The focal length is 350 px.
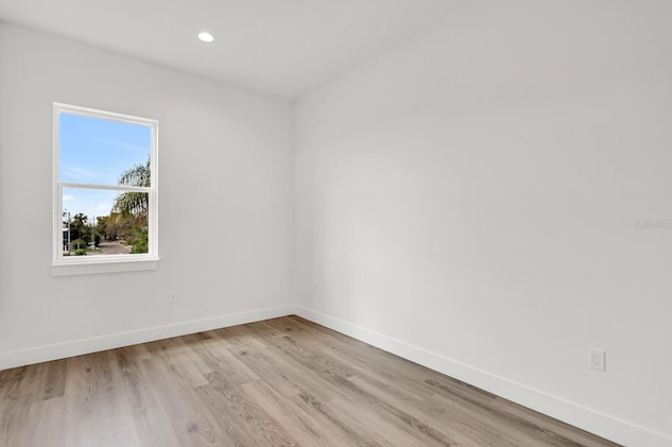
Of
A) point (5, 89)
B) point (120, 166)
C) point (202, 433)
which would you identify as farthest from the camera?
point (120, 166)

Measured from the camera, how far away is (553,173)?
85.9 inches

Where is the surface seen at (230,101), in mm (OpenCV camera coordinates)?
(-1252, -1455, 4114)

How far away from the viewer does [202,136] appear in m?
3.90

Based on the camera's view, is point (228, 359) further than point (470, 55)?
Yes

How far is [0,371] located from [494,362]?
12.7 feet

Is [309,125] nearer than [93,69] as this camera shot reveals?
No

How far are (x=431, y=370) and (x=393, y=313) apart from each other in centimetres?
59

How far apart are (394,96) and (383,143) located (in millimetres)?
447

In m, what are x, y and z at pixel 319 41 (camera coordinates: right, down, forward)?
(-0.16, -1.69, 3.21)

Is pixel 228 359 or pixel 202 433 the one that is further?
pixel 228 359

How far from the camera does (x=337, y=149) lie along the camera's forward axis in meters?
3.96

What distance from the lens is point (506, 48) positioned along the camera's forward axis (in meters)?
2.41

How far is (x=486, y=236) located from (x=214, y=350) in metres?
2.65

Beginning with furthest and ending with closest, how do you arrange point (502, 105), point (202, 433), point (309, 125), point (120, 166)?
point (309, 125), point (120, 166), point (502, 105), point (202, 433)

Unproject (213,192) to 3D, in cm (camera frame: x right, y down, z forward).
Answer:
(-141, -36, 399)

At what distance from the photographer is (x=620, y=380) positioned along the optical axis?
6.27 ft

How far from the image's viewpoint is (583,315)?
2050 mm

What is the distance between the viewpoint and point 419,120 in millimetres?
3032

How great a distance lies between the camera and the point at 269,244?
4.46 meters

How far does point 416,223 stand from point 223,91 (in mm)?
2748

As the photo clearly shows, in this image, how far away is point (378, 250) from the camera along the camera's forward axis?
343 cm

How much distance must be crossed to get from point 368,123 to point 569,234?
210cm
